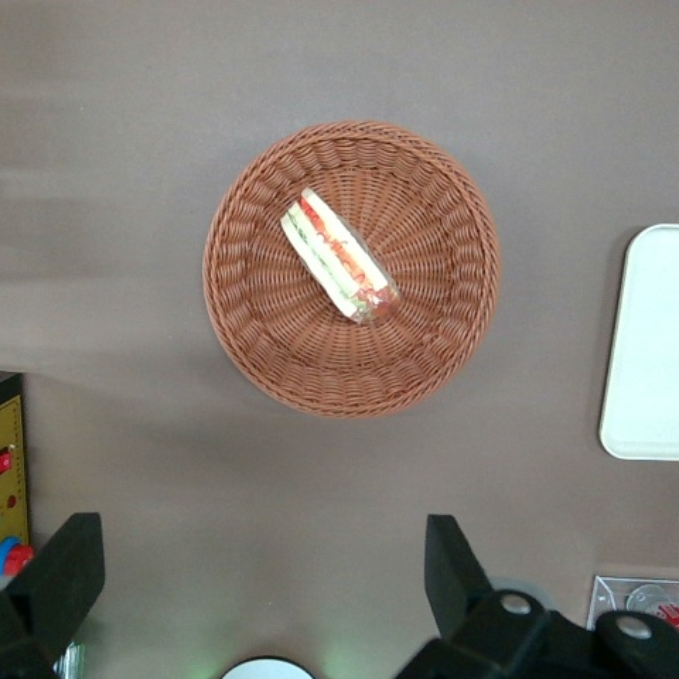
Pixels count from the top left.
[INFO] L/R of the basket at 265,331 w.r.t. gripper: left
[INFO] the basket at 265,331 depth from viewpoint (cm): 59.9
